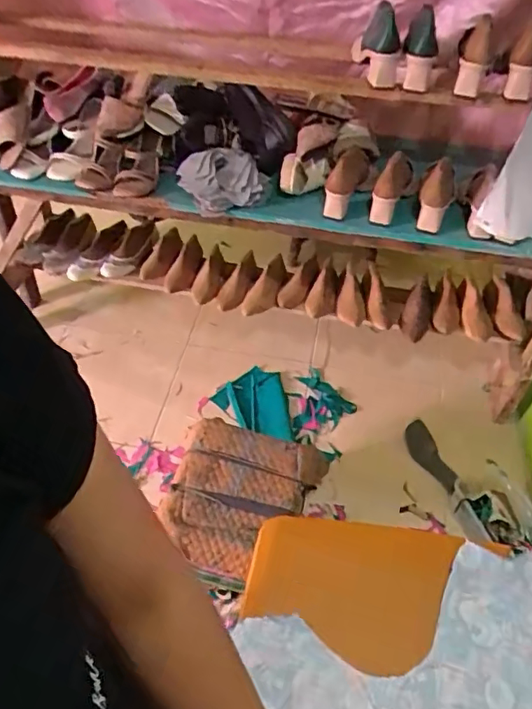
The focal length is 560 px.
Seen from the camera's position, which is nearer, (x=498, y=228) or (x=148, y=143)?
(x=498, y=228)

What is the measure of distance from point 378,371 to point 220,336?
1.765ft

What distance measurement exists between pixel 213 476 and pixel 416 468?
1.952 ft

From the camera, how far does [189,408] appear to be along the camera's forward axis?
1706 mm

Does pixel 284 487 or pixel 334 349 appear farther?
pixel 334 349

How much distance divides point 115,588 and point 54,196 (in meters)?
1.219

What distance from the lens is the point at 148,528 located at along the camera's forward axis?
0.354m

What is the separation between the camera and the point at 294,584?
690mm

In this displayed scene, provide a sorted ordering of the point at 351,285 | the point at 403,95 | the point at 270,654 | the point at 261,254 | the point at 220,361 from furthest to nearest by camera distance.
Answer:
the point at 261,254, the point at 220,361, the point at 351,285, the point at 403,95, the point at 270,654

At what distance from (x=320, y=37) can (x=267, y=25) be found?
142 mm

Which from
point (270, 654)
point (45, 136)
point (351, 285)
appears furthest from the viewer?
point (351, 285)

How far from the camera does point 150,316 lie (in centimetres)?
194.0

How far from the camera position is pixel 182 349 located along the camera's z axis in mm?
1857

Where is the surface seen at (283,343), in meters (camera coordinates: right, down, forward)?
(0.058, -0.037, 1.878)

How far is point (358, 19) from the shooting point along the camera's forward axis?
1243 mm

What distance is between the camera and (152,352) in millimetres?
1839

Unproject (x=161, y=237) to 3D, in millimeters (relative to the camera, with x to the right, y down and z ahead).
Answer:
(-338, -379, 1805)

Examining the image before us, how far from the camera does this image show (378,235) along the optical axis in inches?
47.31

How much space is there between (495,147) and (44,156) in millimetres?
1128

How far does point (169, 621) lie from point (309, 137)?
3.717ft

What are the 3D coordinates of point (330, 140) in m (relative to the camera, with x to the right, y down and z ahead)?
(0.143, -0.479, 1.246)

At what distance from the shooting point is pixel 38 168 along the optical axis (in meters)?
1.363

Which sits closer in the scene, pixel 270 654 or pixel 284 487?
pixel 270 654
